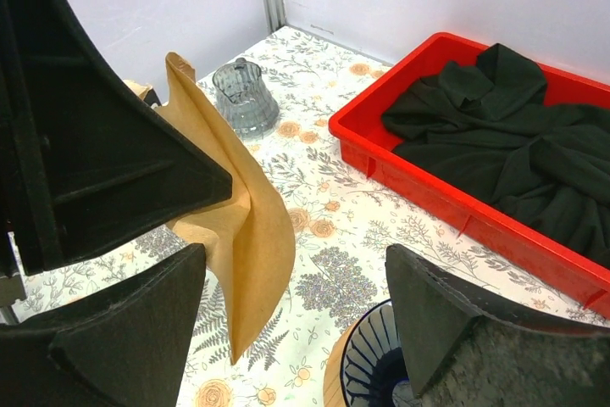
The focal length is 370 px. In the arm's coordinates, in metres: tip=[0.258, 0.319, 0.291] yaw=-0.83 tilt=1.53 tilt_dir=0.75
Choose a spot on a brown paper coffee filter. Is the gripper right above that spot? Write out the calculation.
Brown paper coffee filter: at (241, 228)
Where the gripper would land: (329, 393)
Gap right in the picture ≈ -0.022 m
Gap up in the picture ≈ 0.012 m
Picture right, in the arm's axes = (cos(yaw), sin(yaw)) = (cos(-0.83), sin(-0.83)) = (0.675, -0.738)
Picture up, in the arm's axes = (-sin(yaw), cos(yaw)) = (0.738, 0.675)
Move = gap right × picture right + gap up × picture up = -0.022 × (0.675, -0.738) + 0.012 × (0.738, 0.675) = (-0.006, 0.024) m
New position = tip + move = (0.258, 0.319) + (-0.006, 0.024) = (0.252, 0.343) m
Length of the move = √((-0.006)² + 0.024²) = 0.025 m
Lined up (within 0.02 m)? 0.025 ≥ 0.02, so no
